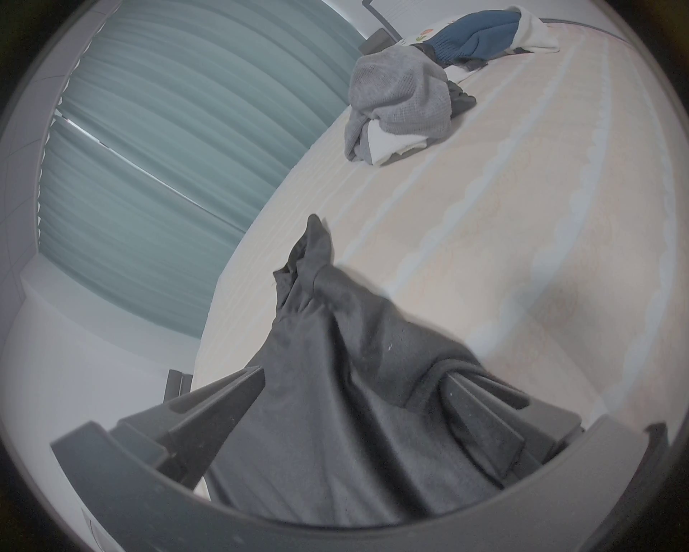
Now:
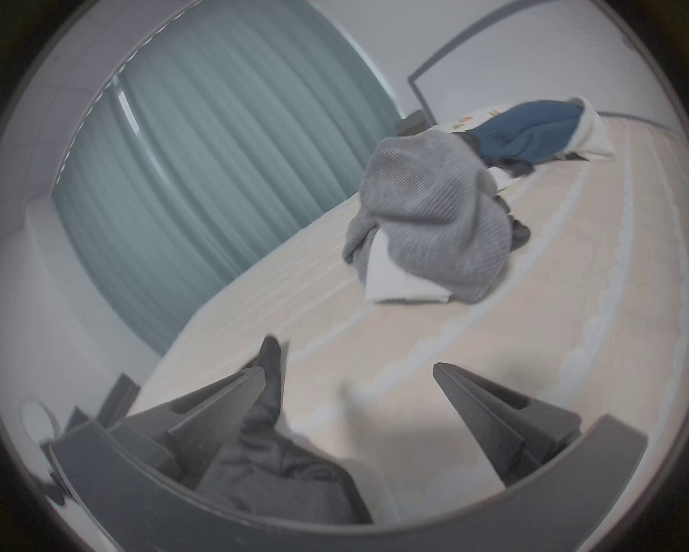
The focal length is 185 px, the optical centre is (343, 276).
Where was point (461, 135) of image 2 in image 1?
[416, 45]
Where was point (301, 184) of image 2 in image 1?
[280, 128]
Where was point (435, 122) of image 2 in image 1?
[400, 37]
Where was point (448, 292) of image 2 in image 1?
[424, 137]
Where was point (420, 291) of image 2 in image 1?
[407, 142]
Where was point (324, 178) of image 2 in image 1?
[301, 116]
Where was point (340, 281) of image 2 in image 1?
[349, 171]
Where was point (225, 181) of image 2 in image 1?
[205, 150]
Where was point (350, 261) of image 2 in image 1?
[352, 157]
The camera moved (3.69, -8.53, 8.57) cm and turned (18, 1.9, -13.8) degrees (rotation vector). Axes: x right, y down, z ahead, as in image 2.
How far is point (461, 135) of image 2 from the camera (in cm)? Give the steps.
In image 1: (416, 45)
Lens distortion: too large to triangulate
Estimated depth ≈ 17.8 cm
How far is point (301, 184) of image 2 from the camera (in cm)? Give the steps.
In image 1: (280, 128)
Lens distortion: too large to triangulate
Estimated depth ≈ 116.5 cm
